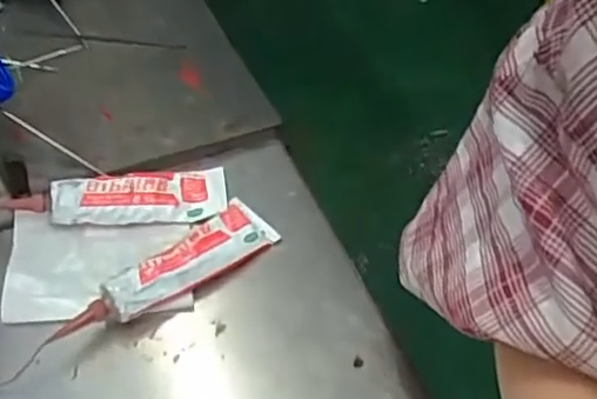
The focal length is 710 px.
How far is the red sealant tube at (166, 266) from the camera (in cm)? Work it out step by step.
Opposite edges: (47, 340), (264, 219)
Real size: about 14.2 cm
Size in the image = sqrt((264 - 47)^2 + (340 - 219)^2) = 248 px
Depth = focal length * real size / size in the image = 710 * 14.2 / 248 = 40.7 cm
